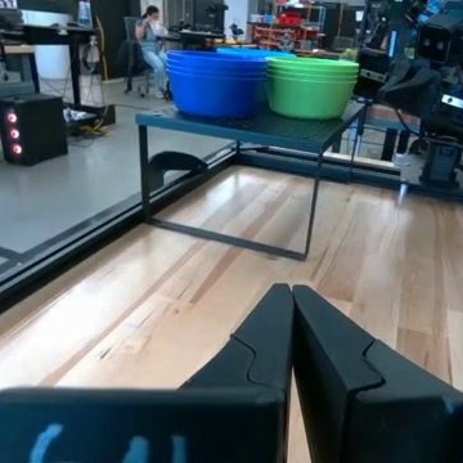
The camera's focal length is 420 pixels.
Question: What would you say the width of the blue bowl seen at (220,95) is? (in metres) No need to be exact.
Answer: Around 0.04 metres.

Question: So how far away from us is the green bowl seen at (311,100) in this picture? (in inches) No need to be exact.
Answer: Around 19 inches.

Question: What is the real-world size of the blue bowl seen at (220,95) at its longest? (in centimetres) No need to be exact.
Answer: Around 9 centimetres.

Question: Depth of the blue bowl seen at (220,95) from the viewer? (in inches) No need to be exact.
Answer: Around 18 inches.

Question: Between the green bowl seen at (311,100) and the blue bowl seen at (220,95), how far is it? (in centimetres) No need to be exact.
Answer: Around 11 centimetres.

